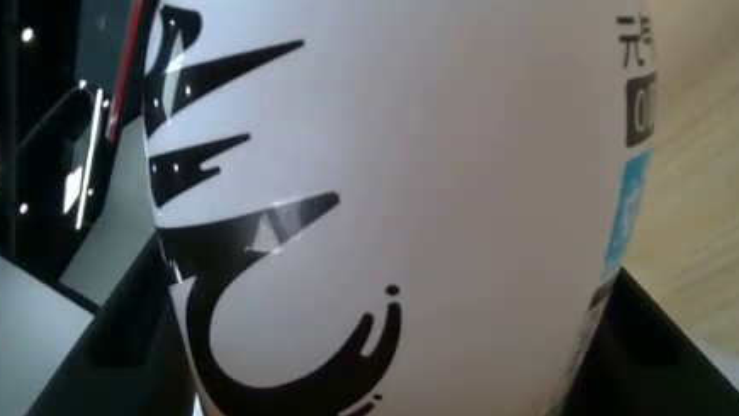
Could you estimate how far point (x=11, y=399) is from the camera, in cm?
66.7
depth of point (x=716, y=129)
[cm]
21.0
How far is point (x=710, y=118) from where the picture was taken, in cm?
21.4
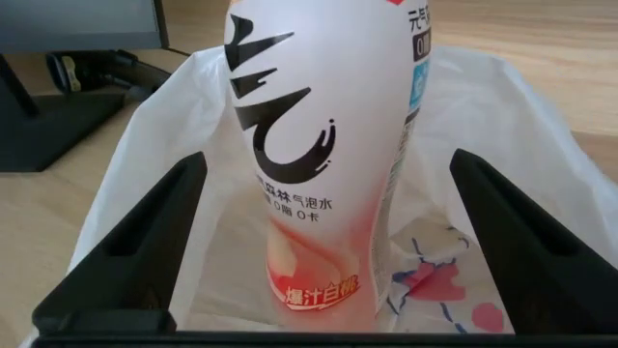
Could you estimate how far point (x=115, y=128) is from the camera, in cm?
35.3
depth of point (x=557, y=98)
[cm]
30.9
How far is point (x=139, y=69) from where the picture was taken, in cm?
42.7
